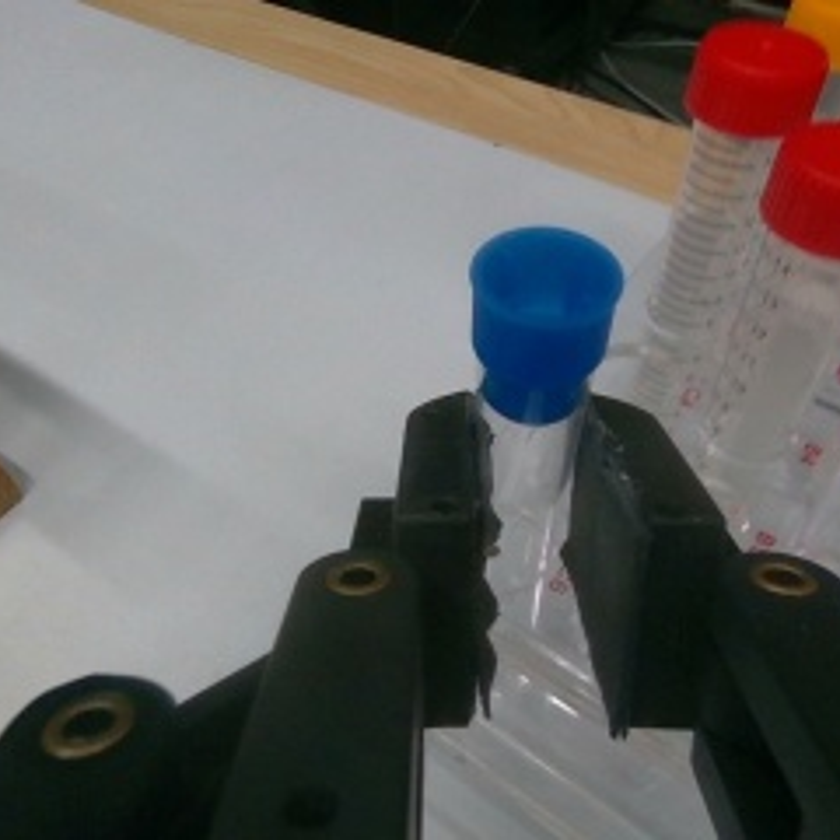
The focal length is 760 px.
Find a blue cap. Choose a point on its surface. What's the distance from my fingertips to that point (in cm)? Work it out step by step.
Where the fingertips would meet: at (510, 463), depth ~ 11.2 cm
Blue cap: at (547, 274), depth ~ 7.1 cm
Ahead = object depth - fingertip depth = 7.1 - 11.2 = -4.1 cm
Right of the fingertips ~ 0.0 cm
Down from the fingertips ~ -2.0 cm
Distance = sqrt(ahead**2 + right**2 + down**2) = sqrt((-4.1)**2 + 0.0**2 + (-2.0)**2) = 4.6 cm
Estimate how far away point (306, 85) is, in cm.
38.3
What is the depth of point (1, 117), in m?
0.368
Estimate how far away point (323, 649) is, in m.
0.061
